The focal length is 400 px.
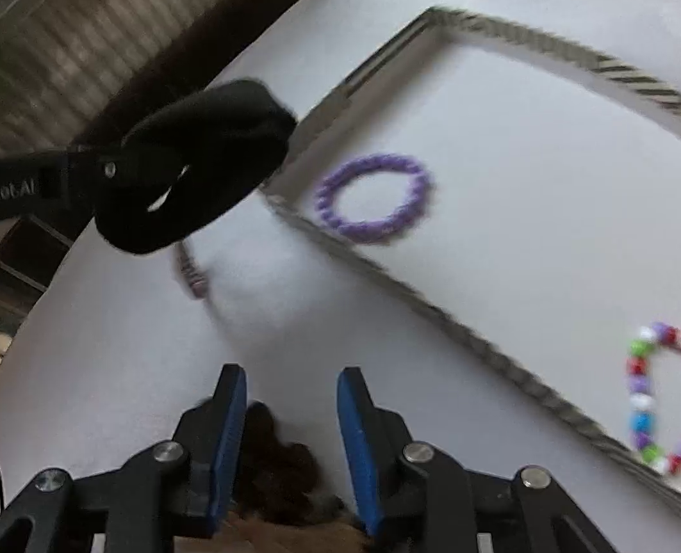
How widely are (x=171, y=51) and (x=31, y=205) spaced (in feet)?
1.391

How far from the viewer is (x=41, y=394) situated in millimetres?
257

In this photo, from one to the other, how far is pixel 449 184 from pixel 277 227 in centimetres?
11.4

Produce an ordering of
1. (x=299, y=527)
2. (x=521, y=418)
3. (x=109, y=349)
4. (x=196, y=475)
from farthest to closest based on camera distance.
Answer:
(x=109, y=349)
(x=521, y=418)
(x=299, y=527)
(x=196, y=475)

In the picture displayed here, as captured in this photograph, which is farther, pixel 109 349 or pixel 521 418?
pixel 109 349

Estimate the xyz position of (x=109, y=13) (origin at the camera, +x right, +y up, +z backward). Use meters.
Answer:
(-0.251, 0.306, -0.316)

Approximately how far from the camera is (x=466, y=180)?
22.7 cm

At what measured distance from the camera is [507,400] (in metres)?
0.170

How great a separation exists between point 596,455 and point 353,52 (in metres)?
0.353

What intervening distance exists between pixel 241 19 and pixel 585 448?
58.9 centimetres

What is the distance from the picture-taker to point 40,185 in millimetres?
95

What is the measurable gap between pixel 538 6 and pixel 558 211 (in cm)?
20.2

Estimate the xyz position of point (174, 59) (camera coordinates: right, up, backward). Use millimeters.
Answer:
(-203, 281, -414)

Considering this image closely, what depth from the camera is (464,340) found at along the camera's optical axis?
0.177m

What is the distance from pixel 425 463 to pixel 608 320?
154mm

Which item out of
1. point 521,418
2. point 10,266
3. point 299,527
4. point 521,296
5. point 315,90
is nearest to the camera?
point 299,527

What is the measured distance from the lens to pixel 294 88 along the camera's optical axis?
0.319 metres

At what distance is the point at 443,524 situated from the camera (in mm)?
59

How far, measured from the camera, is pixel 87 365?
254 mm

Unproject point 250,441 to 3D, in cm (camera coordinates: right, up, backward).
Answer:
(-3.8, -7.3, -15.8)

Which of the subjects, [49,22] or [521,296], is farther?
[49,22]

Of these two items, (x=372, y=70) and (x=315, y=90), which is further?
(x=315, y=90)

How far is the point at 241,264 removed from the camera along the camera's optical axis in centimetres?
25.0
